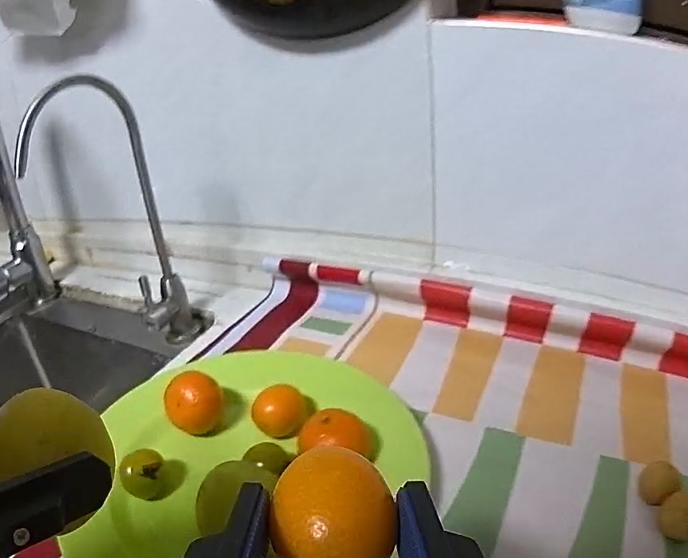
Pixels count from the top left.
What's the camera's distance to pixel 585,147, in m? It's 0.319 m away.
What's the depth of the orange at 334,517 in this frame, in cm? Roughly 10.0 cm from the viewpoint.
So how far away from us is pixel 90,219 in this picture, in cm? 60.4 cm from the camera.
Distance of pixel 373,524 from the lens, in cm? About 10.1 cm from the camera.
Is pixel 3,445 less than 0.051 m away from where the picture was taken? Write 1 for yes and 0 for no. 0
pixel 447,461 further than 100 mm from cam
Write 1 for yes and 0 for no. 1
